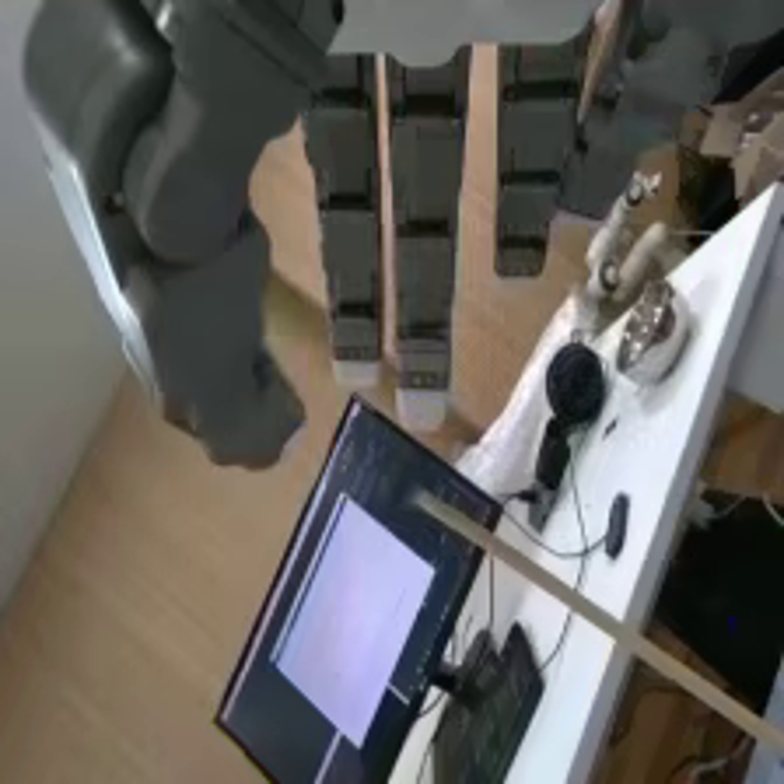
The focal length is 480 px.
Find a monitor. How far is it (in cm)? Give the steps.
Location: (355, 624)
Opposite edges: (277, 572), (447, 645)
Apparent size = sqrt((447 - 277)**2 + (645 - 572)**2) = 185 px
Real size ~ 33.1 cm
Distance from the camera = focal length * real size / apparent size = 480 * 33.1 / 185 = 85.9 cm
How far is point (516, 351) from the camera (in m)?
2.432
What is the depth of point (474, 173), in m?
2.666
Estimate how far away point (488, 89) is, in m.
2.796
